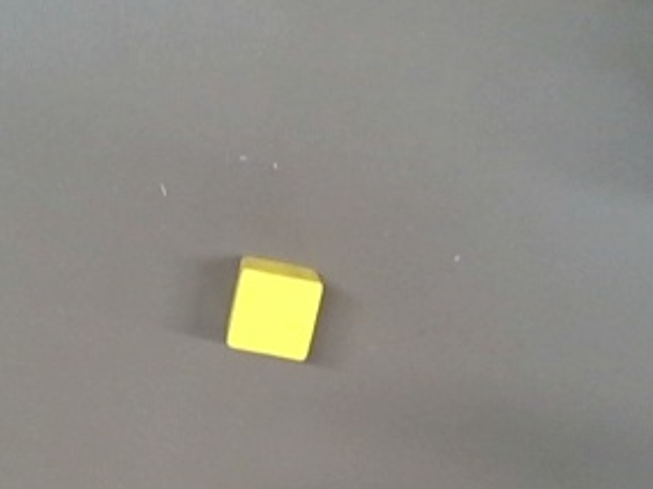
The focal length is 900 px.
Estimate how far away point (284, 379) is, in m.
0.601
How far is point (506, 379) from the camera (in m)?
0.595
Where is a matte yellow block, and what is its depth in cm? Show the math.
Pixel: (275, 307)
Opposite edges: (266, 353), (284, 264)
Size in pixels = √((284 − 266)² + (353 − 264)²) = 91 px
Physical size ≈ 5.5 cm
Distance from the camera = focal length × physical size / size in pixels = 900 × 5.5 / 91 = 54.4 cm
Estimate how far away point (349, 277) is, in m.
0.583
